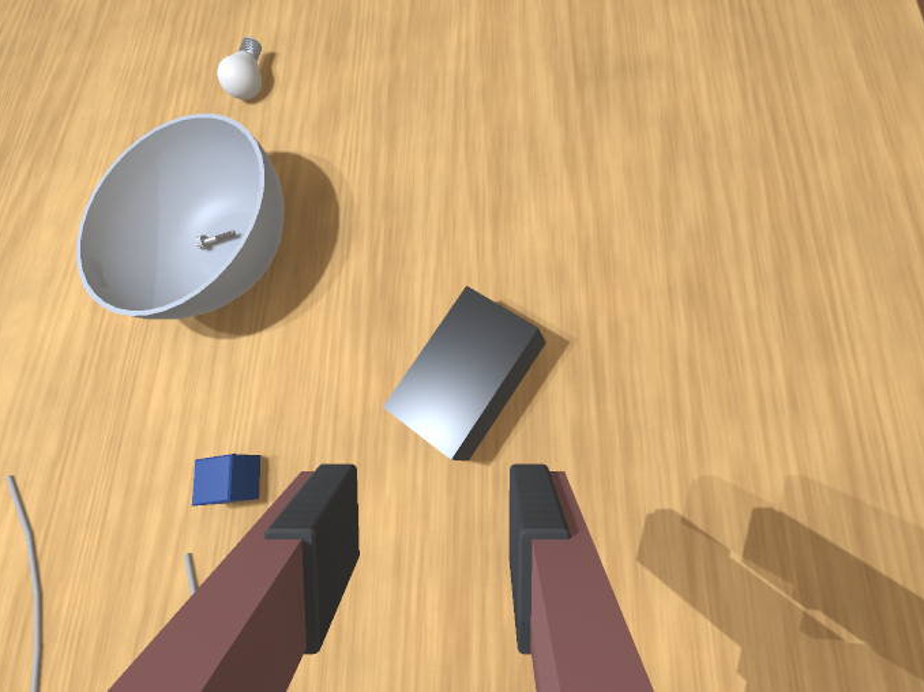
Input: Give me the in-plane correction for aiming the gripper at the bulb. Answer in cm.
Output: left by 16.4, up by 19.3
Input: What forward distance along the gripper's axis separates the fingertips from the block @ (465,375) in cm? Just the number.
Output: 13.3
Input: Before grasping the cube @ (226,480), should you move the gripper right?
Output: no
Input: Say whether the bolt is less than 10 cm from the pincer tips.
Output: no
Input: How far off is the bulb from whoever took this picture in cm? Just the number.
Output: 35.0
Input: How far apart are the jaw tips and the bowl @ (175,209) in cm? Just the number.
Output: 33.4
